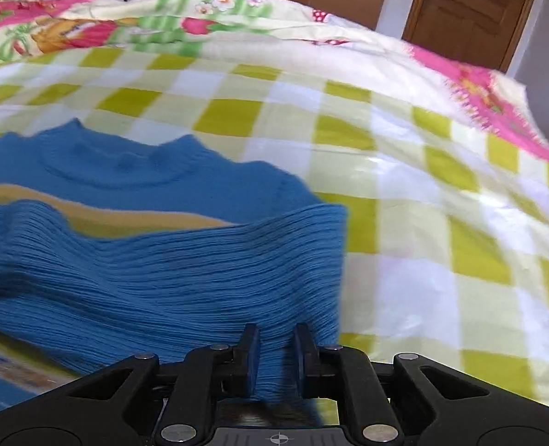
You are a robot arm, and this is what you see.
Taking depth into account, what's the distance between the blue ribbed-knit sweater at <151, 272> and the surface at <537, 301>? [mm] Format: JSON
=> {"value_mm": 269}
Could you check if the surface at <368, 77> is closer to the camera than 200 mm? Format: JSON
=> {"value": false}
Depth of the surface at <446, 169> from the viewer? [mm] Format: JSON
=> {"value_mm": 305}
